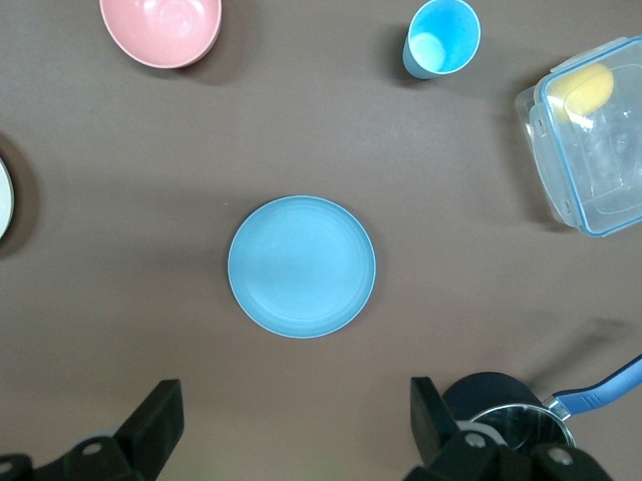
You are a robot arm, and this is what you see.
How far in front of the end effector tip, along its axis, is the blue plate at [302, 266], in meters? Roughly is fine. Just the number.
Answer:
0.38
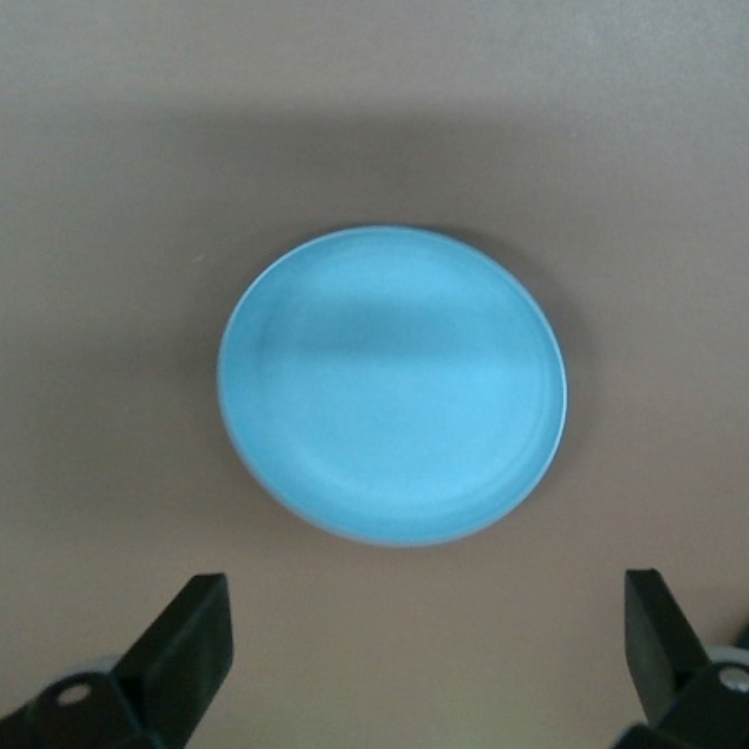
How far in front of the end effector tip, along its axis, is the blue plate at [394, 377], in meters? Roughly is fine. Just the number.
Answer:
0.24
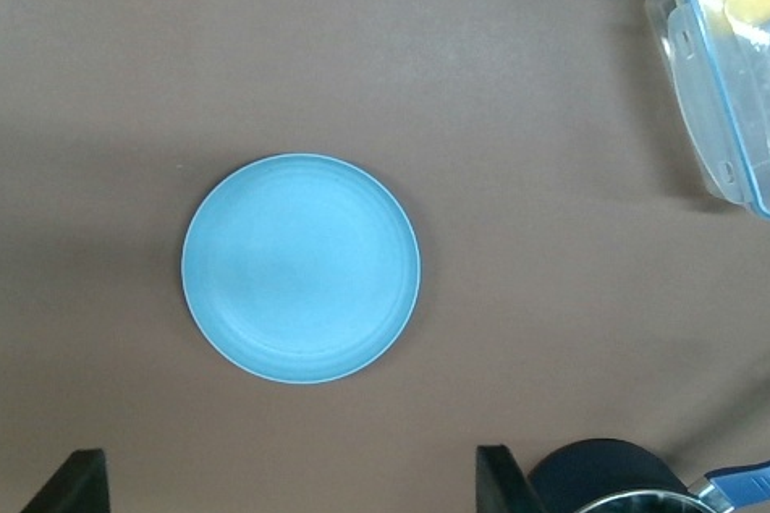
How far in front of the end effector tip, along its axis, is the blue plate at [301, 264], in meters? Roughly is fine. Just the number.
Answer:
0.38
